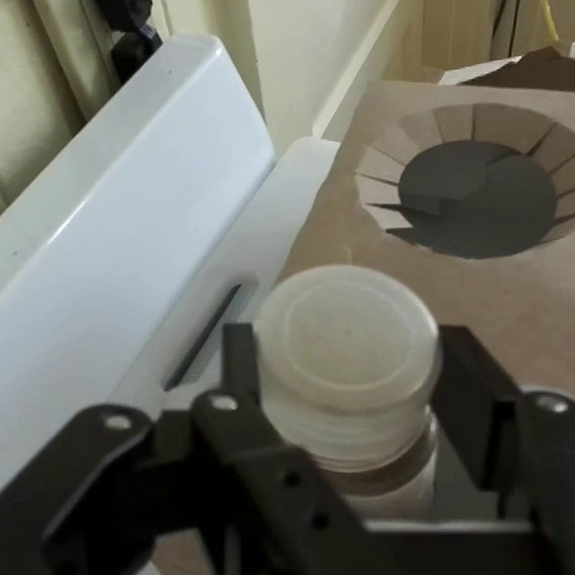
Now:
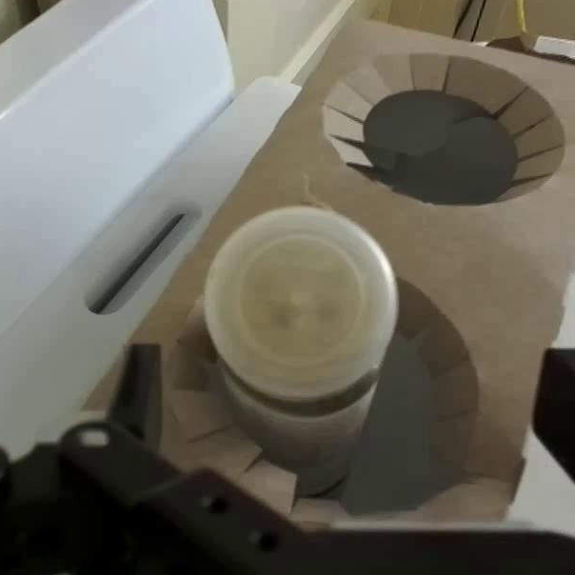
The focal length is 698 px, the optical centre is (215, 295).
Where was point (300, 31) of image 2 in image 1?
[335, 65]
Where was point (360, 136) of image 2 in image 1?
[396, 199]
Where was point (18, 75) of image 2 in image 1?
[73, 184]
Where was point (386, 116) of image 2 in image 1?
[421, 170]
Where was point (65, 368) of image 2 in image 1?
hidden
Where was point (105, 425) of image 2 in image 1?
on the gripper
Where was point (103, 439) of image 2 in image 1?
on the gripper
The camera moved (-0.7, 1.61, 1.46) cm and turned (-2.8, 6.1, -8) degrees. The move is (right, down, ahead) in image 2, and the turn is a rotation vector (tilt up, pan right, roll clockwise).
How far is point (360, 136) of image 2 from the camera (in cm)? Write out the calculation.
Same point in image 1: (396, 199)
Lens distortion: small
Without the rotation = (396, 199) rotated by (2.8, -6.1, 8) degrees = (333, 187)
Shift in y = 187 - 136 = 51 px
Pixels from centre = 187 - 295 = -108 px
Depth = (focal length · move down - pixels from centre · move ahead) / shift = (698 · 1.61 - (-108) · 1.46) / 51 = (1123.78 - (-157.68)) / 51 = 1281.46 / 51 = 25.1 cm
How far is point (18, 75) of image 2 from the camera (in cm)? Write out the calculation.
Same point in image 1: (73, 184)
Lens distortion: small
Without the rotation = (73, 184) rotated by (2.8, -6.1, 8) degrees = (12, 121)
Shift in y = 121 - 75 = 46 px
Pixels from centre = 121 - 295 = -174 px
Depth = (focal length · move down - pixels from centre · move ahead) / shift = (698 · 1.61 - (-174) · 1.46) / 46 = (1123.78 - (-254.04)) / 46 = 1377.82 / 46 = 30.0 cm
